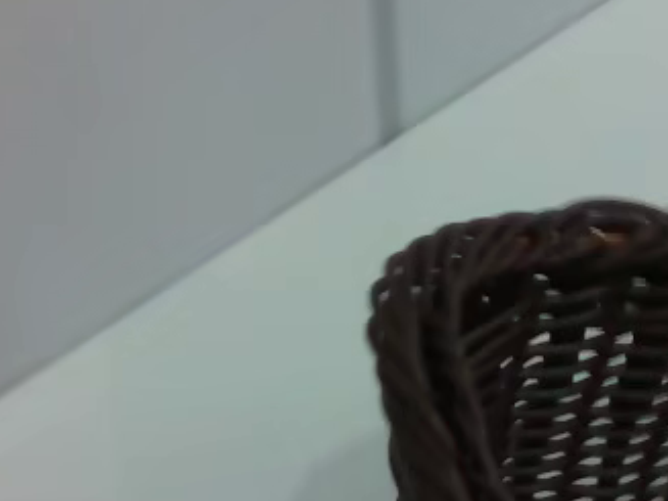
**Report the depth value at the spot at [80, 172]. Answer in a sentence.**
The range from the camera to the spot at [80, 172] is 40.2 centimeters.

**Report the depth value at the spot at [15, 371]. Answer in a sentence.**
The range from the camera to the spot at [15, 371] is 43.3 centimeters.

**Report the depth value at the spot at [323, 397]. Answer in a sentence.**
The range from the camera to the spot at [323, 397] is 42.1 centimeters.

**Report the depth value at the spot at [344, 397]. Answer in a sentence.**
The range from the camera to the spot at [344, 397] is 42.0 centimeters.

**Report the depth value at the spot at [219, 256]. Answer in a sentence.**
The range from the camera to the spot at [219, 256] is 47.6 centimeters.

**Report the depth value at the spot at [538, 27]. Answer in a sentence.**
The range from the camera to the spot at [538, 27] is 52.6 centimeters.

